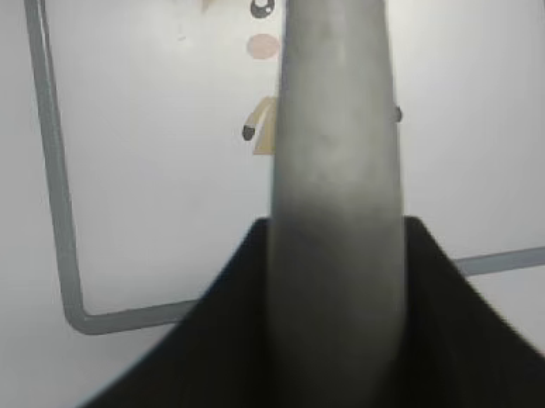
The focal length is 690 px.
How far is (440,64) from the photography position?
0.945 feet

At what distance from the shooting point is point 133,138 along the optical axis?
296 millimetres

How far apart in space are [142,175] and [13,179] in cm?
5.4

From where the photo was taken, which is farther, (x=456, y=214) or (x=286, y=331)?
(x=456, y=214)

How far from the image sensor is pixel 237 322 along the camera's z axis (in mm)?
90

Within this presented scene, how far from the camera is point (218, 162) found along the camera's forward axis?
29.5 centimetres

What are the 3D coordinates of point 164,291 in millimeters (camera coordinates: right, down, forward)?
(-45, 36, 301)

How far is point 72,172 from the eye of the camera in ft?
0.98

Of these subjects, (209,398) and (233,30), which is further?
(233,30)

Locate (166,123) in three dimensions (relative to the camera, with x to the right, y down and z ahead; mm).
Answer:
(-44, -34, 294)

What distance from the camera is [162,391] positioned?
0.07m

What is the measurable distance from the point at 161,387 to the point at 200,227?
0.735 ft

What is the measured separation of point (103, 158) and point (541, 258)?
19.1 centimetres

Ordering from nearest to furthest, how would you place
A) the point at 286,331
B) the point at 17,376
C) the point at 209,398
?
the point at 209,398
the point at 286,331
the point at 17,376

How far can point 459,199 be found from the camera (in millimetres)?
293

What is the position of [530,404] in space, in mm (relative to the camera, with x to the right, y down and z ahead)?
(25, 19, 67)

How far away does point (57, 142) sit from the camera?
29.7cm

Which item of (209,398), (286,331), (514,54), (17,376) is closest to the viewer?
(209,398)

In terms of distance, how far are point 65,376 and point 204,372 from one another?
0.25 meters

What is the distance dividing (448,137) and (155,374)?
235mm

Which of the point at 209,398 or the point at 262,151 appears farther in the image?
the point at 262,151

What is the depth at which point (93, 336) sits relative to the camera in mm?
308
